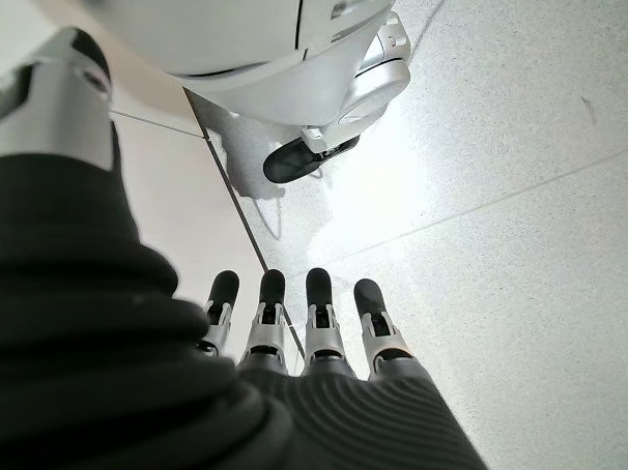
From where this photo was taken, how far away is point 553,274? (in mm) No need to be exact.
609
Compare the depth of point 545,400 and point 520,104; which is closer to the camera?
point 520,104
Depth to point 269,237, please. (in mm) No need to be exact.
611
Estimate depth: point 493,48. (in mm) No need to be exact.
541
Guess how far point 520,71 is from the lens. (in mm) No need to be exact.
546
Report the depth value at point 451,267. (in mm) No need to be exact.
614
